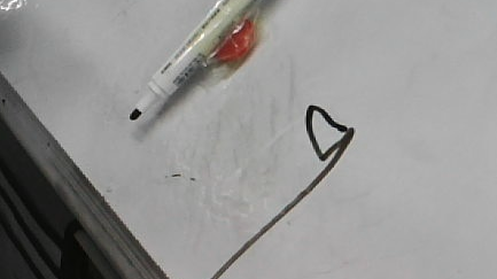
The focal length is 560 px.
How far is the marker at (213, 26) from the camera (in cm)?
32.0
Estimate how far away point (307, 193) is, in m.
0.290
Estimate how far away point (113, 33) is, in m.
0.383
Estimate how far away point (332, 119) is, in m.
0.297
